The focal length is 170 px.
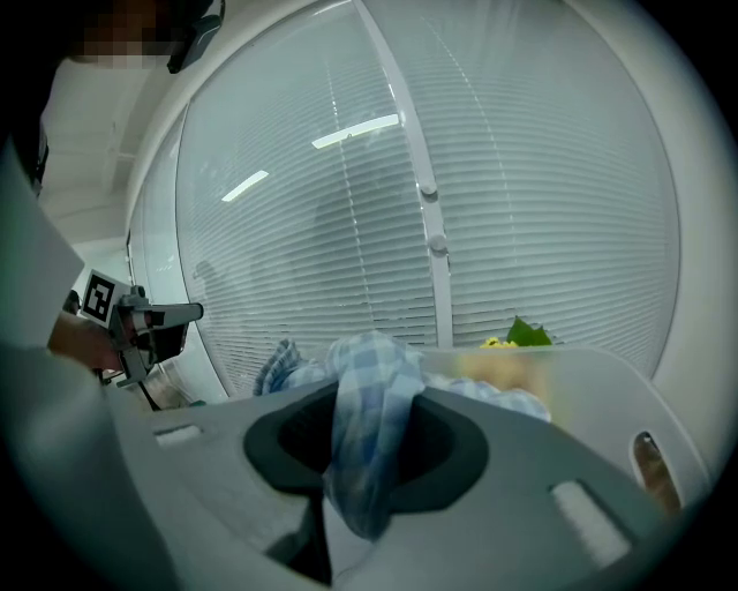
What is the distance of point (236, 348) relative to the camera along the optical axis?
2.086 ft

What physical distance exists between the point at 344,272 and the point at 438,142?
1.214ft

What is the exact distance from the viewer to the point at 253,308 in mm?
542

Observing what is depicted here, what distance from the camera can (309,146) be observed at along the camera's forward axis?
36.4 centimetres

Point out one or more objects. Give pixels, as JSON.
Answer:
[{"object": "checked cloth", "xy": [375, 380]}]

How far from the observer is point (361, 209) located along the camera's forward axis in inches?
14.80

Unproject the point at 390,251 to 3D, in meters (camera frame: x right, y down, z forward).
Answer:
(0.046, -0.096, 0.382)

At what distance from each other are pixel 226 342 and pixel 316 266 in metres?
0.635

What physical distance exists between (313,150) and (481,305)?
560 millimetres

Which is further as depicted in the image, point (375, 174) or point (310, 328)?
point (310, 328)

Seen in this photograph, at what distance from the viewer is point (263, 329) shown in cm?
55.1

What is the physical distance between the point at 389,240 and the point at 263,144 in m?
0.509

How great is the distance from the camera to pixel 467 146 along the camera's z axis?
0.902 ft

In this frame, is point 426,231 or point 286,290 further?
point 286,290

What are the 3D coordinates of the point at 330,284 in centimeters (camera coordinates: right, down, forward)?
(-10.2, -2.4, 44.2)

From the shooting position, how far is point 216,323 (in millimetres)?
645

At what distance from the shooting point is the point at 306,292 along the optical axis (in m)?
0.467

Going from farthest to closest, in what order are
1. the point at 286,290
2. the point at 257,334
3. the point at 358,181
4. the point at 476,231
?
the point at 257,334 → the point at 286,290 → the point at 358,181 → the point at 476,231
